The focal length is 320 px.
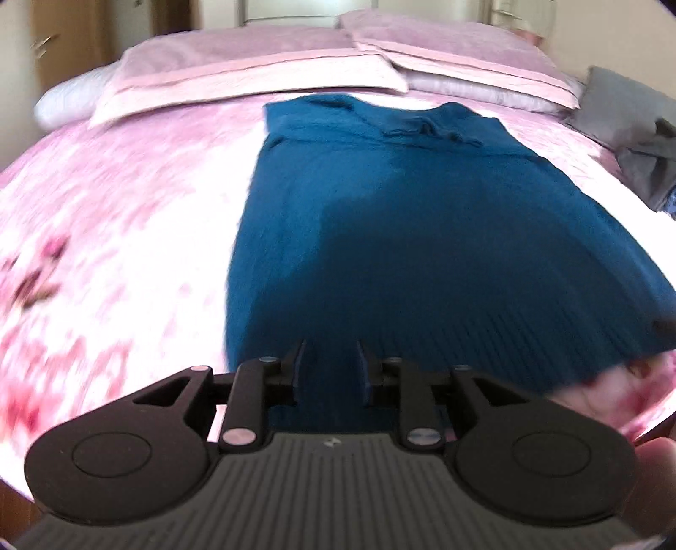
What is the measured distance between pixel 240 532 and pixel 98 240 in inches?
12.14

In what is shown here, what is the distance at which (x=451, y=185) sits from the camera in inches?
11.53

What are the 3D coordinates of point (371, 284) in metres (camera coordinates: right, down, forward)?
(0.022, 0.004, 0.190)

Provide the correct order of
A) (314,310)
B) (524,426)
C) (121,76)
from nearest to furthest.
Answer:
1. (524,426)
2. (314,310)
3. (121,76)

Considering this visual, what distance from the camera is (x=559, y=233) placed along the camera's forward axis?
236mm

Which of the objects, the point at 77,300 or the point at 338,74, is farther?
the point at 338,74

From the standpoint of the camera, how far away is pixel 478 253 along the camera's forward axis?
8.31 inches

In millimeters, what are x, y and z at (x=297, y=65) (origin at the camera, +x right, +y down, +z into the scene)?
(-81, -472, 597)

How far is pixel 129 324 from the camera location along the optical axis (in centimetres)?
17.8

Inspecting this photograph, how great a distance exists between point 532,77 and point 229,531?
106.8cm

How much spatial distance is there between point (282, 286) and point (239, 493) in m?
0.15

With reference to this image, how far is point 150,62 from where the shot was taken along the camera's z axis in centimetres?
55.3

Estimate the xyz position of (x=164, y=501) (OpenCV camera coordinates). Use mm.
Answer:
(-30, 39, 40)

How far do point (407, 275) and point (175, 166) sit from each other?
12.82 inches

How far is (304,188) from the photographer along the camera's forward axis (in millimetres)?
278

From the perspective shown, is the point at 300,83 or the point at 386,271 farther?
the point at 300,83

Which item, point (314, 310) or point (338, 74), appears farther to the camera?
point (338, 74)

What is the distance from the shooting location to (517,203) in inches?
10.63

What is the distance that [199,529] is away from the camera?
0.04 m

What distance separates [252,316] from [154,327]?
70mm

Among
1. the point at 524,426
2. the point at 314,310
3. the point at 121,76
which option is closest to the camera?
the point at 524,426

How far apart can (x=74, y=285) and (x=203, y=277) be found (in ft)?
0.41

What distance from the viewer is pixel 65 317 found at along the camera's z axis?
17.7 cm
